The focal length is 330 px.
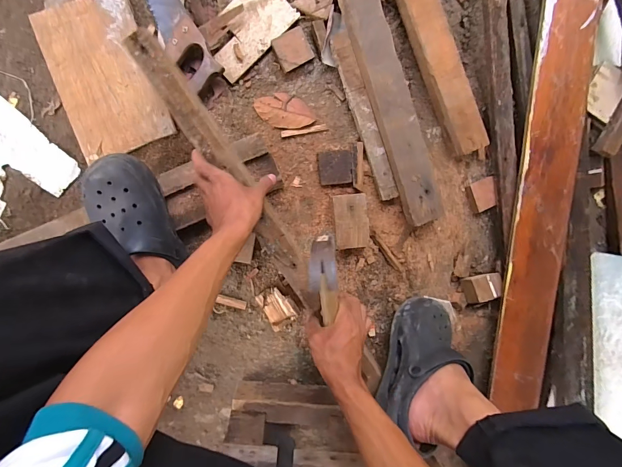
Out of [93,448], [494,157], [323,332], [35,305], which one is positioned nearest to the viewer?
[93,448]

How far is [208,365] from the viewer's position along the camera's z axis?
0.656 metres

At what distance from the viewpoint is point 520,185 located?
61.2cm

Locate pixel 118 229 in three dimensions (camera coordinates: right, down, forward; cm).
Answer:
(-29.8, -0.6, 49.8)

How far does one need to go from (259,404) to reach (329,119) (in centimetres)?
53.3

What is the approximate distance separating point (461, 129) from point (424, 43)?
0.161 m

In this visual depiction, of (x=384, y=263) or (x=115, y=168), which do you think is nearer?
(x=115, y=168)

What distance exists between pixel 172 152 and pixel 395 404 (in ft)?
1.815

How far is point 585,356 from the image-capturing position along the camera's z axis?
0.673m

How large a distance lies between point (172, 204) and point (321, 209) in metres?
0.271

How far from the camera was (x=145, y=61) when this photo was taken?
44.9 centimetres

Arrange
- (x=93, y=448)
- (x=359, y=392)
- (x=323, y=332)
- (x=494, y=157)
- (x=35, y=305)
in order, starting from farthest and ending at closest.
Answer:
(x=494, y=157) → (x=323, y=332) → (x=359, y=392) → (x=35, y=305) → (x=93, y=448)

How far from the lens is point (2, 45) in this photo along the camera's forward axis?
0.537m

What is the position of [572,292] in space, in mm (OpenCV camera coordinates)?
(472, 104, 647)

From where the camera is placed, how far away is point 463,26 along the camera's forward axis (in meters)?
0.635

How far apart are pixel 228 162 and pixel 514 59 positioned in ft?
1.820

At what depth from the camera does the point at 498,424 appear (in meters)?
0.433

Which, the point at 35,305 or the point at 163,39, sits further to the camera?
the point at 163,39

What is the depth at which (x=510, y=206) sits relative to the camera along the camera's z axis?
24.70 inches

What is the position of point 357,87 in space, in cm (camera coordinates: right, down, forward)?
(8.2, -26.2, 58.9)

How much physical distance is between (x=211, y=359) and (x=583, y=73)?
0.823 meters

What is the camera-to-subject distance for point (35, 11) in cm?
53.4
